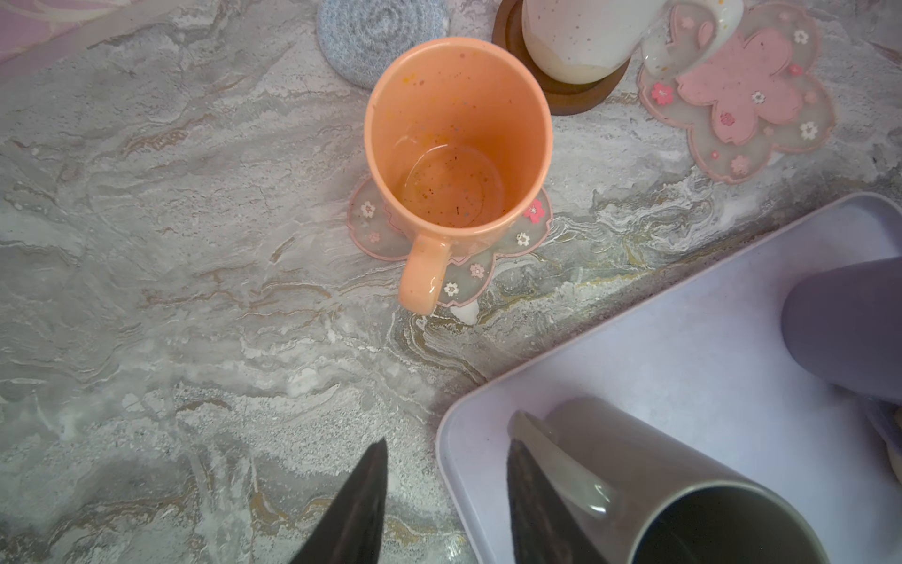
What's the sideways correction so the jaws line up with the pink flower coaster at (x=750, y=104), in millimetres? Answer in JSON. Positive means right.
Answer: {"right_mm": 245}
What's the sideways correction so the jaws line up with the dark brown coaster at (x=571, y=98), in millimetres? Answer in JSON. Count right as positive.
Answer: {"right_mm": 99}
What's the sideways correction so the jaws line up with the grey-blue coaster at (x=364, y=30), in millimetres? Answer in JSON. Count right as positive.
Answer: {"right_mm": -61}
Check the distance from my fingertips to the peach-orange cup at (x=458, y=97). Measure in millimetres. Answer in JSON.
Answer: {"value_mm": 182}
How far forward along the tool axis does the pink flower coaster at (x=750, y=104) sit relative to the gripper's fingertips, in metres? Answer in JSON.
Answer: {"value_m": 0.218}
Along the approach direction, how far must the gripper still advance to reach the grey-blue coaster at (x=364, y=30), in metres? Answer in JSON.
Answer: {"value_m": 0.244}
